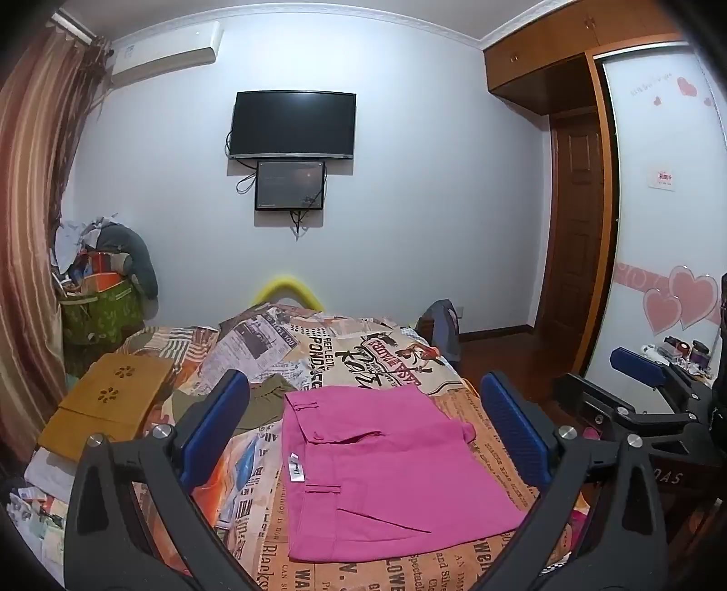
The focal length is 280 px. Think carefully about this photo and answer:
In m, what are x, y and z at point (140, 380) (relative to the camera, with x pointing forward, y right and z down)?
(0.612, -0.680, 0.264)

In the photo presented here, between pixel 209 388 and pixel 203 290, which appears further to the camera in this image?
pixel 203 290

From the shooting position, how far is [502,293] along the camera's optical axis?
2.130m

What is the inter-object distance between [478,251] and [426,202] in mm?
559

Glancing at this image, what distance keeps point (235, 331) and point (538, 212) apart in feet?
7.911

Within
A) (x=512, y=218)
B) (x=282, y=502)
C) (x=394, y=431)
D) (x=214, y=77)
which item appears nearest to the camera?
(x=282, y=502)

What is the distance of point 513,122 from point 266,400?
248.0 centimetres

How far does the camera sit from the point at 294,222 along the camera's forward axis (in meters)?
1.589

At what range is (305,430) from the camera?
1.401 ft

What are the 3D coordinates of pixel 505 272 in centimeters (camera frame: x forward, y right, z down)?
(208.2, 115.5, -16.4)

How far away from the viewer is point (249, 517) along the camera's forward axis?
24.4 centimetres

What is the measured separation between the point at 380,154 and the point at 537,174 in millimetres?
1442

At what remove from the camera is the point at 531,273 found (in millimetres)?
2164

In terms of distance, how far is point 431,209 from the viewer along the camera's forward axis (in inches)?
69.91

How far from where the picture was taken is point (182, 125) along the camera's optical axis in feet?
4.026

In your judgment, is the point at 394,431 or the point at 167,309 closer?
the point at 394,431

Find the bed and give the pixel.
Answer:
(468, 563)

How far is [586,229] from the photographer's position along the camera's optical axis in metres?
1.584
